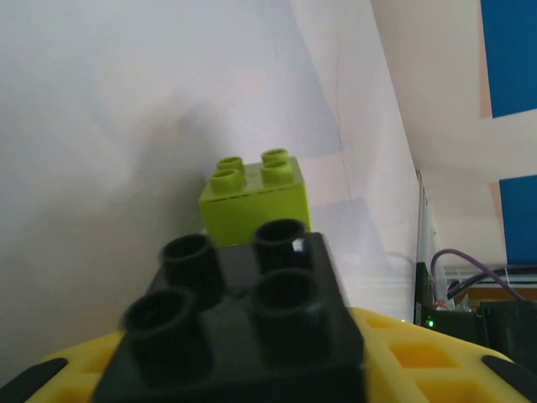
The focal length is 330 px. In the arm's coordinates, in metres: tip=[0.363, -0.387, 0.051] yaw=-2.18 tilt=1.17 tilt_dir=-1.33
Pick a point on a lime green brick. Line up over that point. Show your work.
Lime green brick: at (256, 197)
Where the gripper would land: (195, 322)
Gap right in the image: about -0.010 m (as if seen from straight overhead; perspective puts the point's pixel right of the landing spot)
Gap up in the image: about 0.034 m
Image right, in the arm's axes = (cos(yaw), sin(yaw)) = (cos(-2.18), sin(-2.18)) = (-0.572, -0.820)
Image up, in the arm's axes = (-sin(yaw), cos(yaw)) = (0.820, -0.572)
Move = gap right * image right + gap up * image up = -0.010 * (-0.572, -0.820) + 0.034 * (0.820, -0.572) = (0.034, -0.011) m
Target = tip + move = (0.363, -0.387) + (0.034, -0.011) = (0.397, -0.398) m
Distance to move = sqrt(0.034^2 + (-0.011)^2) = 0.036 m
Lined up to begin with (within 0.02 m)? 0.036 >= 0.02, so no
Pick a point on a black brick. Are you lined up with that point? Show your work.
Black brick: at (243, 311)
Where the gripper would land: (195, 322)
Gap right in the image: about -0.028 m (as if seen from straight overhead; perspective puts the point's pixel right of the landing spot)
Gap up in the image: about 0.003 m
Image right, in the arm's axes = (cos(yaw), sin(yaw)) = (cos(-2.18), sin(-2.18)) = (-0.572, -0.820)
Image up, in the arm's axes = (-sin(yaw), cos(yaw)) = (0.820, -0.572)
Move = gap right * image right + gap up * image up = -0.028 * (-0.572, -0.820) + 0.003 * (0.820, -0.572) = (0.018, 0.021) m
Target = tip + move = (0.363, -0.387) + (0.018, 0.021) = (0.381, -0.366) m
Distance to move = sqrt(0.018^2 + 0.021^2) = 0.028 m
Lined up (within 0.02 m)? 0.028 >= 0.02, so no
